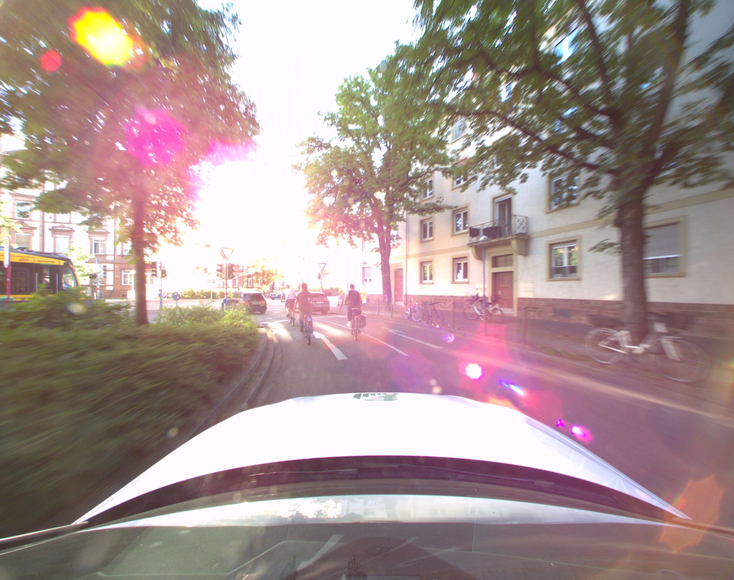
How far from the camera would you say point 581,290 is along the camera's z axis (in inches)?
434

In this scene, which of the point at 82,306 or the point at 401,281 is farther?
the point at 401,281

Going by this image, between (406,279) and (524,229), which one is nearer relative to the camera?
(524,229)

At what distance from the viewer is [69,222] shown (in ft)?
108

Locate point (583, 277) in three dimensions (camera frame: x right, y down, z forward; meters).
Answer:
(8.43, -0.44, 10.95)

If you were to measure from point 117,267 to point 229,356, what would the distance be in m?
42.2

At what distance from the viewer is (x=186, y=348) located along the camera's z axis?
11.6 feet

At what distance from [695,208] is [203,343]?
41.6 feet

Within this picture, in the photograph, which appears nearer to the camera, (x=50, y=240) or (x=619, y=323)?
(x=619, y=323)

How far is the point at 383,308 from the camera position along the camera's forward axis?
18.1 metres

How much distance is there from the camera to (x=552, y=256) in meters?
12.3

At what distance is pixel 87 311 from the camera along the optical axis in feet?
20.3

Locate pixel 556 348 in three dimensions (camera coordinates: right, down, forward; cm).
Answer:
(447, 144, 668)

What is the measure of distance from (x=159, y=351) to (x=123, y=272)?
4252cm

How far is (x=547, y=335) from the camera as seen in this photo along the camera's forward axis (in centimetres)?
846

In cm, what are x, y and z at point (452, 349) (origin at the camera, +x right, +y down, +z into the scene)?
(208, 157, 713)

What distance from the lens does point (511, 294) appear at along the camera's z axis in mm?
14422

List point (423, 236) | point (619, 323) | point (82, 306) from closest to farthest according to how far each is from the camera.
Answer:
point (619, 323) → point (82, 306) → point (423, 236)

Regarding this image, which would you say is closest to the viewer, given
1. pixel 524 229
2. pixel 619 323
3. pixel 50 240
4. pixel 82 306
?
pixel 619 323

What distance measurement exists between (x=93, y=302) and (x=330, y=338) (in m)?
5.85

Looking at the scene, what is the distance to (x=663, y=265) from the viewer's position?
8.73 metres

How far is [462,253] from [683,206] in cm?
973

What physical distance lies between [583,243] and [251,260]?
156 ft
